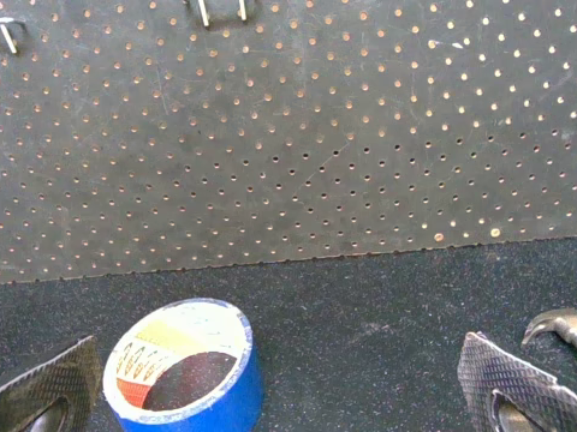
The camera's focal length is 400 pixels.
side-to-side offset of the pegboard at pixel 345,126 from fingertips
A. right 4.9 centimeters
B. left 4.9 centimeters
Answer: A
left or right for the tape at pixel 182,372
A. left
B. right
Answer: A
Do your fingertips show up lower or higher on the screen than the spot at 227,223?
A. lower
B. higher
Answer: A
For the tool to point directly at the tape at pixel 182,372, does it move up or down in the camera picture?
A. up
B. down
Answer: B
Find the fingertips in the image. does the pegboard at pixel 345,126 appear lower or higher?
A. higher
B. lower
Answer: A
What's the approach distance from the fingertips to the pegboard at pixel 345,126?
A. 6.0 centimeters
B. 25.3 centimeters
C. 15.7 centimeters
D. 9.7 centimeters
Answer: B
